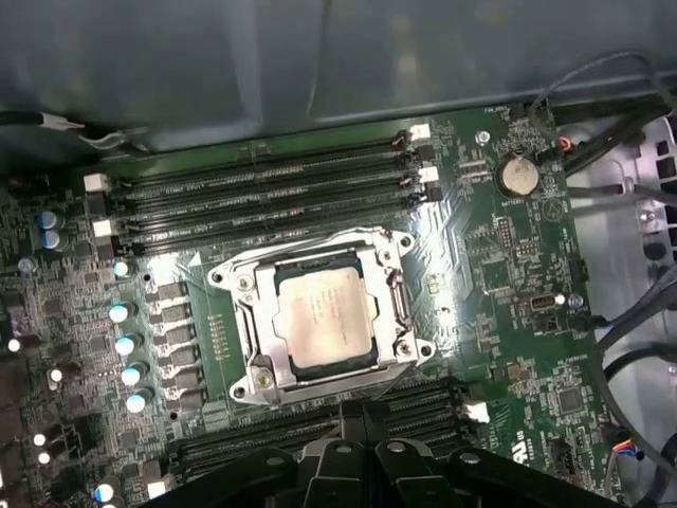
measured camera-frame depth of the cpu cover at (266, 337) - 19.7 centimeters
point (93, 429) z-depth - 19.1 centimeters
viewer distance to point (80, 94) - 14.1 centimeters
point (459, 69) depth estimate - 17.3 centimeters
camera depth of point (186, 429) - 19.6 centimeters
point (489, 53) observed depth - 16.2 centimeters
